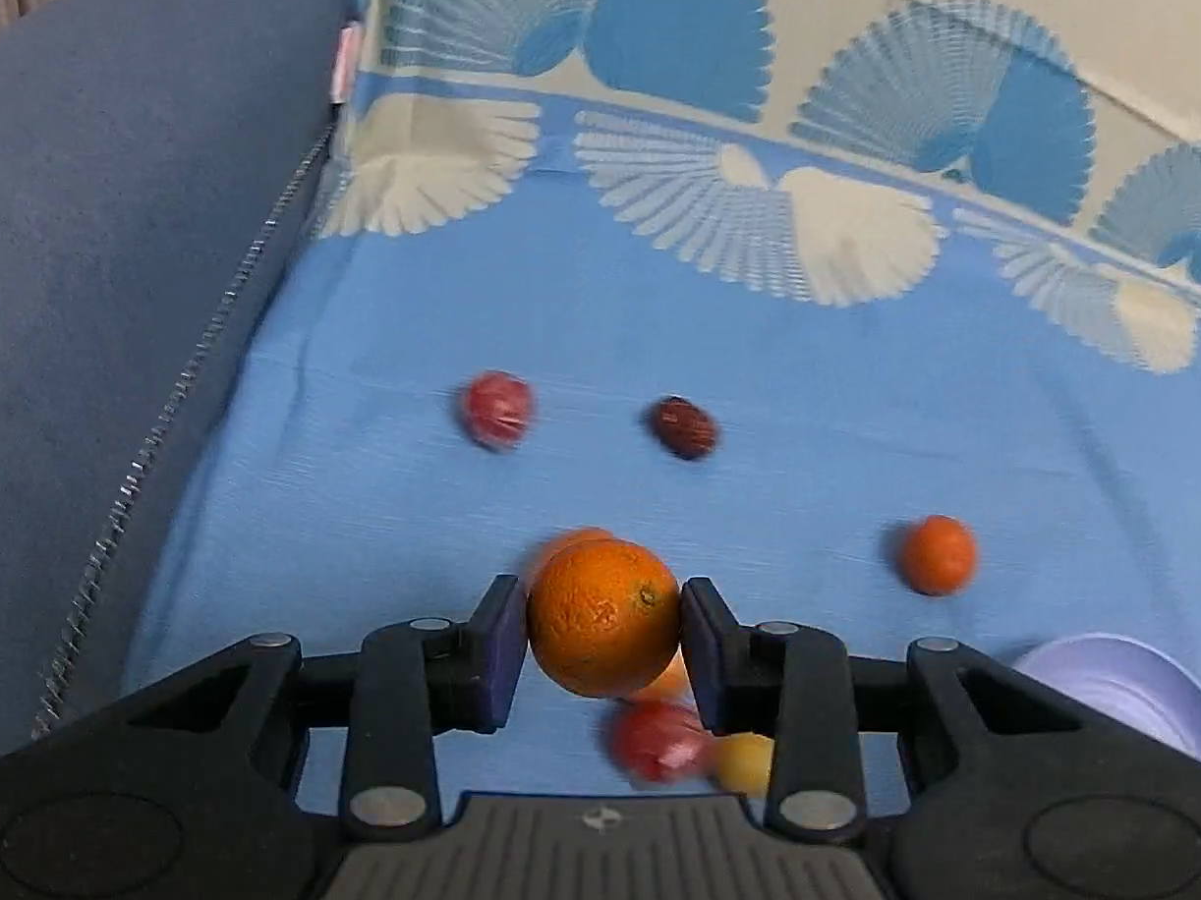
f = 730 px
The zip is how far from the camera? No need to be exact. Reply in plain English. Answer: The range from the camera to the zip is 9 inches.
Determine whether the red fruit seen at (494,405) is narrower than 2 inches. (Y/N) Answer: Y
For the red fruit seen at (494,405) and the bare orange seen at (604,604), which is farther from the camera? Reply in plain English. Answer: Comparing the bare orange seen at (604,604) and the red fruit seen at (494,405), the more distant object is the red fruit.
